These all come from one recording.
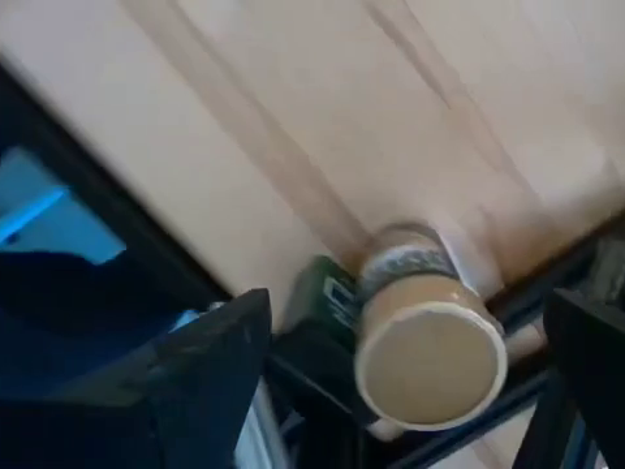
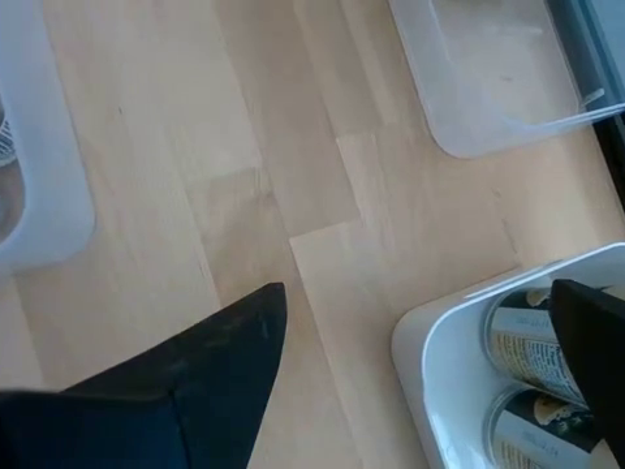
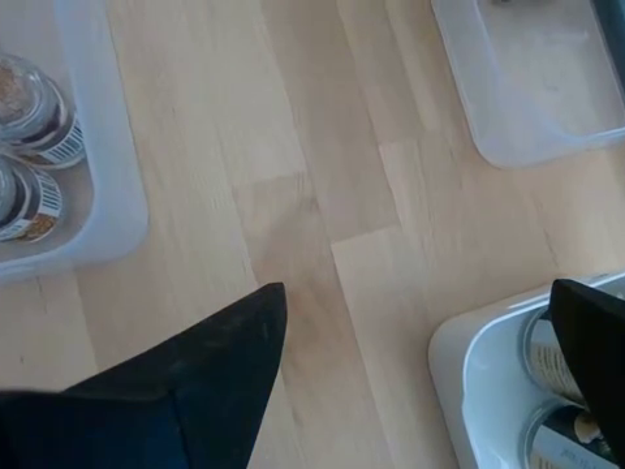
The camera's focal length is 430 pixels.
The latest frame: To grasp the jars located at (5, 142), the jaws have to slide left.
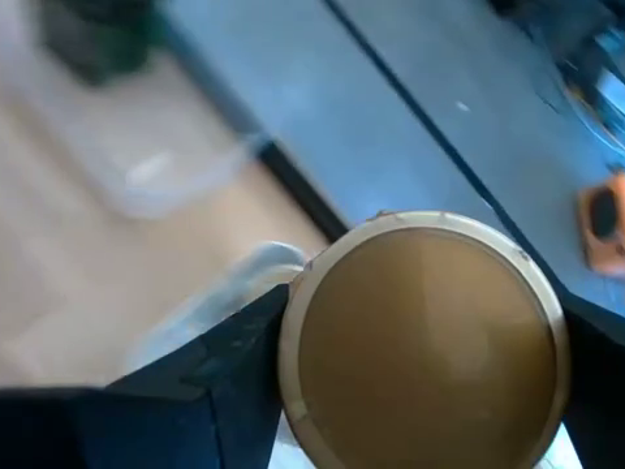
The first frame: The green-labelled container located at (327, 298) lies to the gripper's left.
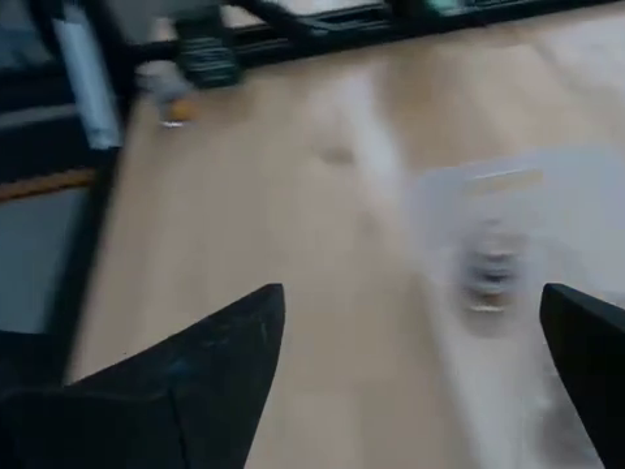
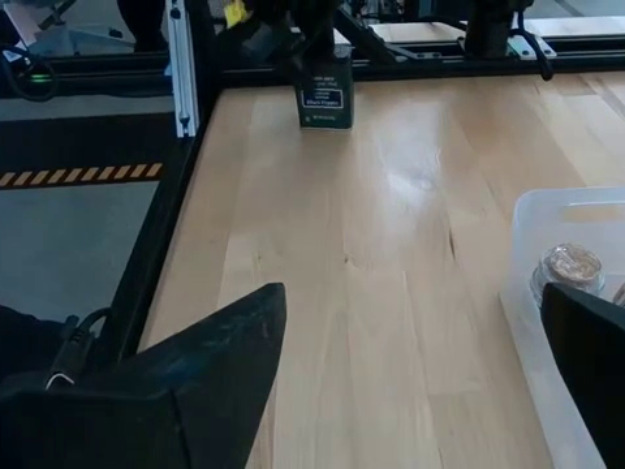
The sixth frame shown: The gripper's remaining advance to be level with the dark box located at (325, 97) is 36 cm.
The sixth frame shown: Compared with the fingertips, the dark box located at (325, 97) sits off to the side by 6 cm left.
